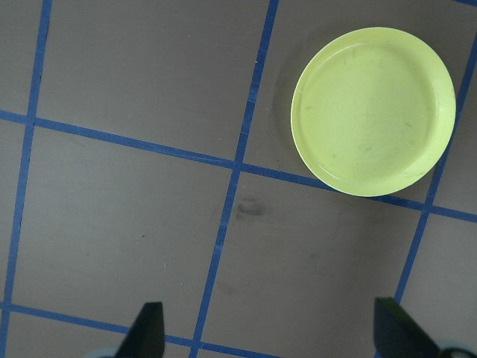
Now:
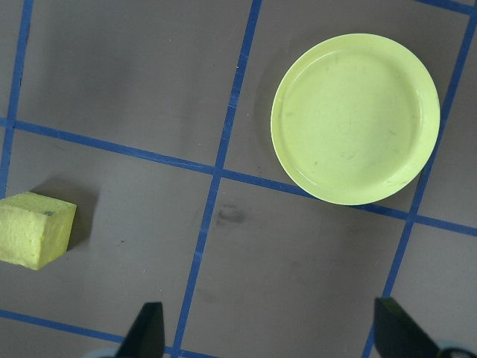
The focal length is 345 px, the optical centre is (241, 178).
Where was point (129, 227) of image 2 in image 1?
[149, 222]
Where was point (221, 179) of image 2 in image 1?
[241, 173]
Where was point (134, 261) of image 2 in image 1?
[154, 255]
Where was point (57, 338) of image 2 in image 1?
[78, 334]
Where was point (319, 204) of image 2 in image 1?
[337, 196]
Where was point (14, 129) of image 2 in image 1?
[34, 126]
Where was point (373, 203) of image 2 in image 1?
[391, 194]
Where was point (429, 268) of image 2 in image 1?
[444, 258]
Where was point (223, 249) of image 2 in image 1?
[242, 242]
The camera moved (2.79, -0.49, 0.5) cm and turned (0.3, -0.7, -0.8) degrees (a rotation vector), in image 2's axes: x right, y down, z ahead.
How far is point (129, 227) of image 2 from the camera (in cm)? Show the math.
Match in image 1: (149, 222)
Lens distortion: small
Corrected for the turn = (149, 222) rotated by (-0.3, 0.7, 0.8) degrees = (153, 222)
Shift in x = 153 - 129 = 24 px
Pixels from centre = 153 - 241 = -88 px
Depth = (focal length * move right - pixels from centre * move ahead) / shift = (345 * 2.79 - (-88) * 0.5) / 24 = (962.55 - (-44)) / 24 = 1006.55 / 24 = 41.9 cm
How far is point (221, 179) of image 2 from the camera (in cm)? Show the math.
Match in image 1: (241, 173)
Lens distortion: small
Corrected for the turn = (241, 173) rotated by (-0.3, 0.7, 0.8) degrees = (245, 175)
Shift in x = 245 - 221 = 24 px
Pixels from centre = 245 - 241 = 4 px
Depth = (focal length * move right - pixels from centre * move ahead) / shift = (345 * 2.79 - 4 * 0.5) / 24 = (962.55 - 2) / 24 = 960.55 / 24 = 40.0 cm
